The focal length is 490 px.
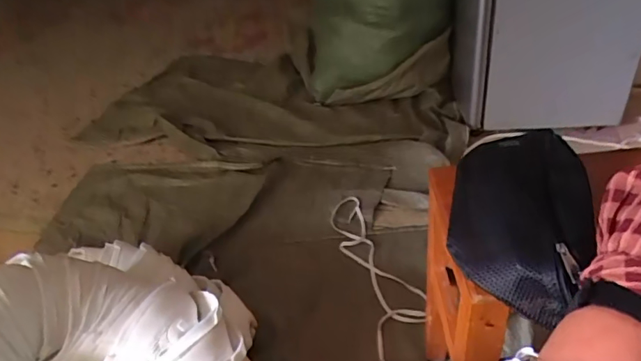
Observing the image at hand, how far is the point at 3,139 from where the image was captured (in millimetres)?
1749

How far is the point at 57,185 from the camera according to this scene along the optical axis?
5.061 feet

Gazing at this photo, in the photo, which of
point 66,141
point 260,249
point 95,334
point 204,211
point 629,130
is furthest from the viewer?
point 66,141

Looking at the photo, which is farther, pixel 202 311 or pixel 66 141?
pixel 66 141

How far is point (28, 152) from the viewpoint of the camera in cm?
165.4

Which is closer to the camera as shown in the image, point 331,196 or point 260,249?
point 260,249

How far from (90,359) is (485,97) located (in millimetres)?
1215

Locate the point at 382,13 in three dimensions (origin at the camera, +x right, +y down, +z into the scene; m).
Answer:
(0.208, -0.557, 1.628)

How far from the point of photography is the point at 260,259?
3.709 feet

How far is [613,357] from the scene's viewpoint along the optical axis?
0.917 feet

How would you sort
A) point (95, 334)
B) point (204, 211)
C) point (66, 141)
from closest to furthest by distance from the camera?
point (95, 334), point (204, 211), point (66, 141)

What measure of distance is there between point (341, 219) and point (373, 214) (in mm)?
90

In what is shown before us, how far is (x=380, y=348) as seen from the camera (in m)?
0.931

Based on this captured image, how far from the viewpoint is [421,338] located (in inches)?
37.80

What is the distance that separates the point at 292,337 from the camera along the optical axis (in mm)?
962

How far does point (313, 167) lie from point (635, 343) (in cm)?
121.8

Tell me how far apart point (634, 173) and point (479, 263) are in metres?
0.182

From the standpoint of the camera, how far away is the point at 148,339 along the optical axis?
741 millimetres

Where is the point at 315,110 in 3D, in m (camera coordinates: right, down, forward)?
(-0.016, -0.249, 1.733)

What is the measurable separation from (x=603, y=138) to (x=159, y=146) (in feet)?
4.663

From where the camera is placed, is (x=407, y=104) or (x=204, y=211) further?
(x=407, y=104)

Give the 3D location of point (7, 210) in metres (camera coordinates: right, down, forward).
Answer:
(-0.918, 0.087, 1.430)

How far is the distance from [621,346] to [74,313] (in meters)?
0.727
